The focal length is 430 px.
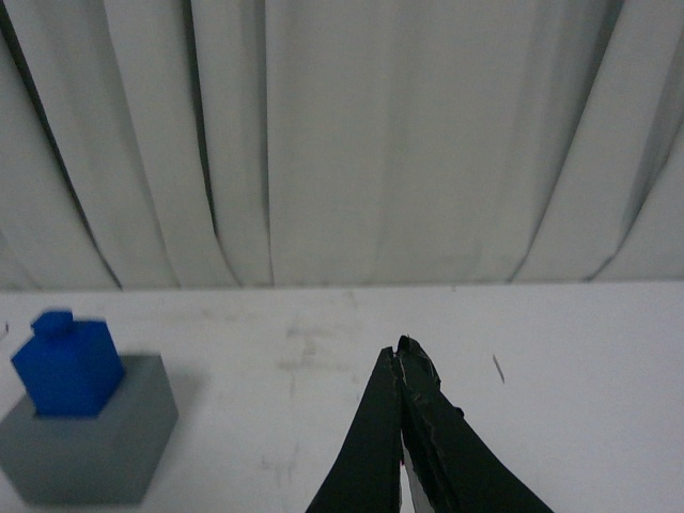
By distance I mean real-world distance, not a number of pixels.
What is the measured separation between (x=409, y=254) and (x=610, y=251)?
27.7 centimetres

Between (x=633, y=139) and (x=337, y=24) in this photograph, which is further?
(x=633, y=139)

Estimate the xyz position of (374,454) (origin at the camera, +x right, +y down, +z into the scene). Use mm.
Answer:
(5, 30, 67)

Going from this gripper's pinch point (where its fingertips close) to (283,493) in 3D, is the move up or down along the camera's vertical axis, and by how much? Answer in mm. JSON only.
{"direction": "down", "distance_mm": 164}

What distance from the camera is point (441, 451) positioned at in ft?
0.220

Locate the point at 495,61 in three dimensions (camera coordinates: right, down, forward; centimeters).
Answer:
(15.4, -20.2, 42.6)

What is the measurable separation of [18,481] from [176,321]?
241mm

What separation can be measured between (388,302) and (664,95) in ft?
1.286

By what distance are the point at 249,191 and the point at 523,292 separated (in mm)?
392

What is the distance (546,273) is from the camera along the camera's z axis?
1.960 feet

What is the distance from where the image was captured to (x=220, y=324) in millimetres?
532

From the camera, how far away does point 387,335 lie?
51.2 cm

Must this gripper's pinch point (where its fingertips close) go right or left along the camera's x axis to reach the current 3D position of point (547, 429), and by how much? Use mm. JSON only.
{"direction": "right", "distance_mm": 184}

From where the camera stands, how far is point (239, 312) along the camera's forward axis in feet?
1.808

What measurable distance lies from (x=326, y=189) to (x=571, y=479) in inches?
14.56

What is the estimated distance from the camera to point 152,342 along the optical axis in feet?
1.651

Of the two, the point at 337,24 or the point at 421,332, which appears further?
the point at 421,332

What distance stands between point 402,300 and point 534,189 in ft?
0.709

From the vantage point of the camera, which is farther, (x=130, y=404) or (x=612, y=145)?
(x=612, y=145)

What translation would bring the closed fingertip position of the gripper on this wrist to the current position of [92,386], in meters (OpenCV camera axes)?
(-0.188, 0.067, 0.204)

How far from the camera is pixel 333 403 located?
42.1 cm

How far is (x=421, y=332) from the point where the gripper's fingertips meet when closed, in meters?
0.429

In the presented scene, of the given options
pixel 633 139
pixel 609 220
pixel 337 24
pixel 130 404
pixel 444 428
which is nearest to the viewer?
pixel 444 428

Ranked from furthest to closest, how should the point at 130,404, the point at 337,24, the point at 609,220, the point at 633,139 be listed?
1. the point at 609,220
2. the point at 633,139
3. the point at 337,24
4. the point at 130,404

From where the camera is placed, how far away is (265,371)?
18.11 inches

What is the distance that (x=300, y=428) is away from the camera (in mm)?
395

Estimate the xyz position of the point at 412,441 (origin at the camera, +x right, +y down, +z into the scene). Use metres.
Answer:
(0.013, 0.034, 0.079)
